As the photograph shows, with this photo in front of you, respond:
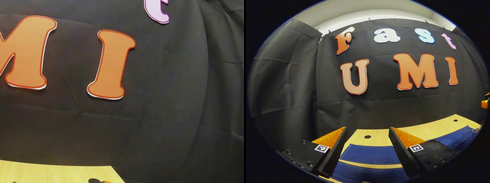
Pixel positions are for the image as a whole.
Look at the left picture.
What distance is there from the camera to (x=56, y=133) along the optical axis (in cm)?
46.2

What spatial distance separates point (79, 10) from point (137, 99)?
40.1 cm

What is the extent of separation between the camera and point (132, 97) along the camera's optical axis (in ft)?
1.850

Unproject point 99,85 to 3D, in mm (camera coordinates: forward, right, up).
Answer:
(495, -73, 21)

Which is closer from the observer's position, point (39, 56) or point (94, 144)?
point (39, 56)

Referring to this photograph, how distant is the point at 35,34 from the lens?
371 mm

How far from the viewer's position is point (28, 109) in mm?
404

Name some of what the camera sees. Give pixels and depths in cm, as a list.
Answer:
- wooden table (35, 180): 35.9 cm

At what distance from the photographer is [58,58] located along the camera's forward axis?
419mm

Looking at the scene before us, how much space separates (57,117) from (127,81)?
0.280 m

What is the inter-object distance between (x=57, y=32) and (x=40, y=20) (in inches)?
2.75

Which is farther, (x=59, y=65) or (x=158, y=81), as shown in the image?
(x=158, y=81)

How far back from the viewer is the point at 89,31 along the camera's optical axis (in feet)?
1.467

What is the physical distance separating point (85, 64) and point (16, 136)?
0.357 metres

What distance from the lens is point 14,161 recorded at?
0.413 meters

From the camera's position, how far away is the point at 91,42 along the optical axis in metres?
0.458

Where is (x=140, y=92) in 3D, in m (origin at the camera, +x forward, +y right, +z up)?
(0.576, 0.070, -0.001)
